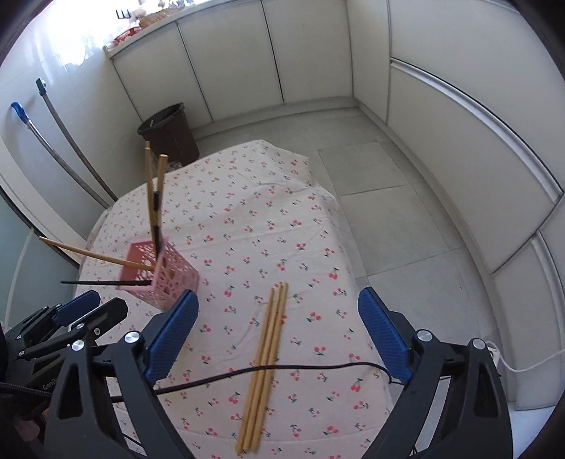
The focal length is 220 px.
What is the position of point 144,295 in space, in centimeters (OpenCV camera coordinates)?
(-17.7, 8.2, 24.0)

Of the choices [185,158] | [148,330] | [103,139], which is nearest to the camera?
[148,330]

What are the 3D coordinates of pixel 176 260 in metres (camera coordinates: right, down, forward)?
(-0.139, 0.036, 0.272)

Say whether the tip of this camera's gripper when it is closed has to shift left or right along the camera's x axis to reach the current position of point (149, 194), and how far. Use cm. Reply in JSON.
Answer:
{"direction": "left", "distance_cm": 14.0}

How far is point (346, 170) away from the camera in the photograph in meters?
0.793

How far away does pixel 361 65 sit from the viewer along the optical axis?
0.774m

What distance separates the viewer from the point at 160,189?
0.682 feet

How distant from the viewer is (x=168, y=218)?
41.3cm

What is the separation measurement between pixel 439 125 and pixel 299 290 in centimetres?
63.3

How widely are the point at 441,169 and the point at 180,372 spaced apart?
32.41 inches

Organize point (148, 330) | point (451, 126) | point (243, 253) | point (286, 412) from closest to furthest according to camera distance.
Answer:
1. point (148, 330)
2. point (286, 412)
3. point (243, 253)
4. point (451, 126)

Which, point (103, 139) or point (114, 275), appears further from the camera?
point (103, 139)

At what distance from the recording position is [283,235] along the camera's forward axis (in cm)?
34.8

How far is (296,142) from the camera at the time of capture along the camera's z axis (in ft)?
3.152

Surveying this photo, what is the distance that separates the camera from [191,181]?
0.473 meters

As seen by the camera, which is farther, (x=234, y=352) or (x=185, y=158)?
(x=185, y=158)

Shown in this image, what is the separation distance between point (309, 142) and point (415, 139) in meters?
0.484

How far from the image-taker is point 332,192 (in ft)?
2.423

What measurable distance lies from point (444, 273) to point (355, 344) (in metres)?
0.464

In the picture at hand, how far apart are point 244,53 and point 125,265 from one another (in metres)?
1.065

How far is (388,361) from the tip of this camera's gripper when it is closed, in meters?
0.075

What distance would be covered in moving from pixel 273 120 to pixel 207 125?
0.380 m

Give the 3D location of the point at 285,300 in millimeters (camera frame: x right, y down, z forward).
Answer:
(9, 90, 285)

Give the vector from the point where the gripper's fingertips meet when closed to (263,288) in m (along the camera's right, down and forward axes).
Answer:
(-0.022, 0.041, 0.172)

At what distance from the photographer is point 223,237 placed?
1.193 feet

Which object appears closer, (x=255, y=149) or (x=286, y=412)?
(x=286, y=412)

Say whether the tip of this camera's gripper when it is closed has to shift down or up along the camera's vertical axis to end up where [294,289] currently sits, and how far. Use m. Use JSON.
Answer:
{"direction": "down", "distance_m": 0.040}
